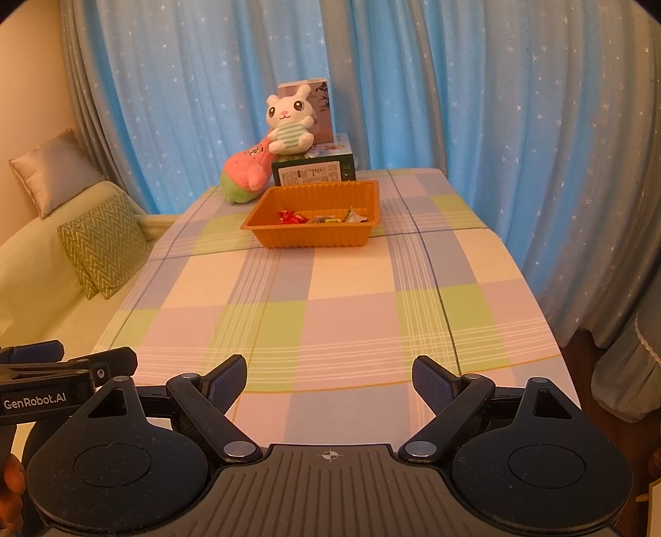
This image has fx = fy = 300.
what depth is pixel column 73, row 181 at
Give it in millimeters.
1075 mm
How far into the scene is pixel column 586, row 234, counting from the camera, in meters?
0.857 m
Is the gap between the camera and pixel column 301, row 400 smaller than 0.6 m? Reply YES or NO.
YES
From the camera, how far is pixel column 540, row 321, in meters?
0.397 m
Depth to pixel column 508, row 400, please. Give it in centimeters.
7.9 cm
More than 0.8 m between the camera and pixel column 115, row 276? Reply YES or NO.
YES
